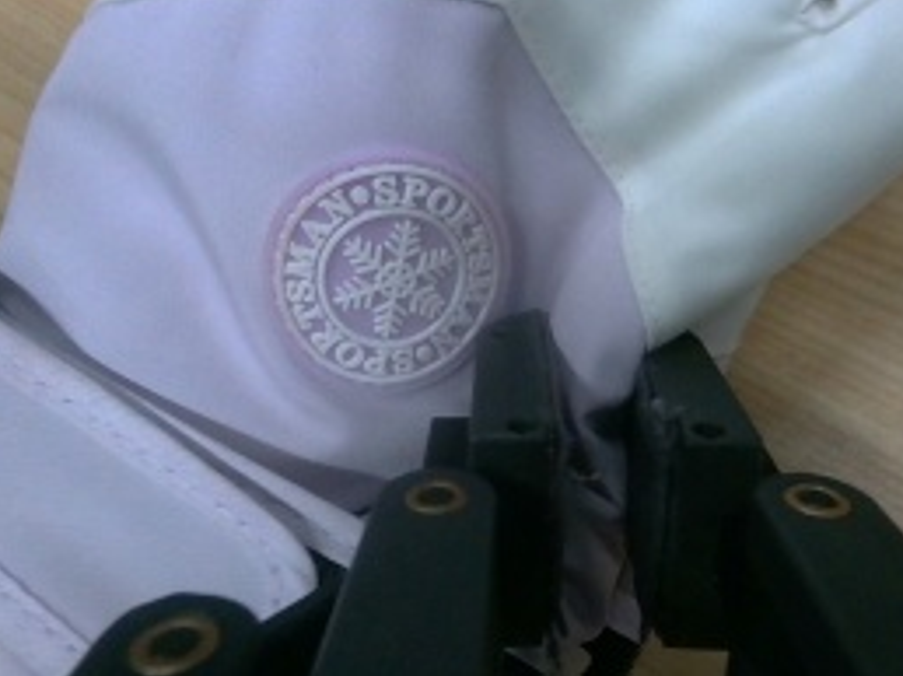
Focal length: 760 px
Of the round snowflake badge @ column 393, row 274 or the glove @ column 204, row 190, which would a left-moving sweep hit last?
the glove
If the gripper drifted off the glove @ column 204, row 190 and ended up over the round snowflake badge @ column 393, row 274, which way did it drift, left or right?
right
